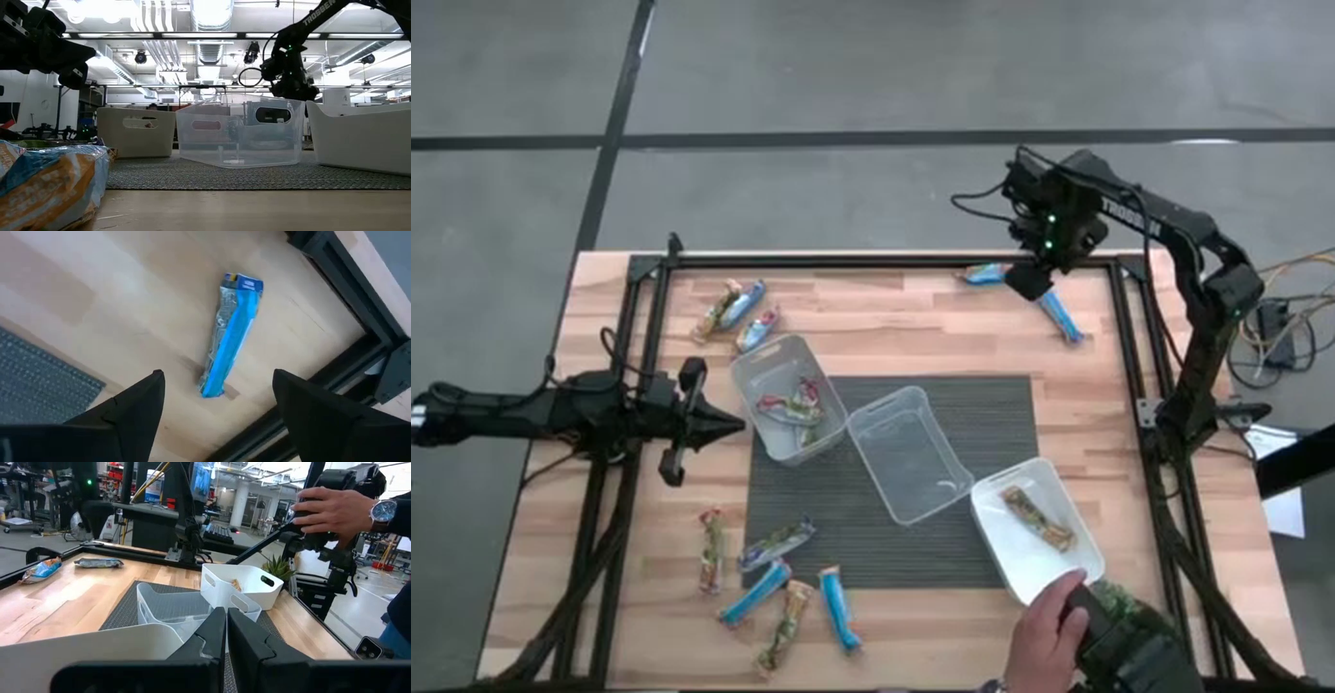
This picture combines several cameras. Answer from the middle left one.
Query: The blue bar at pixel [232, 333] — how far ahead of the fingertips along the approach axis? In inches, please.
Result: About 3.0 in
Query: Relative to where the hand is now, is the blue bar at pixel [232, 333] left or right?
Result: Right
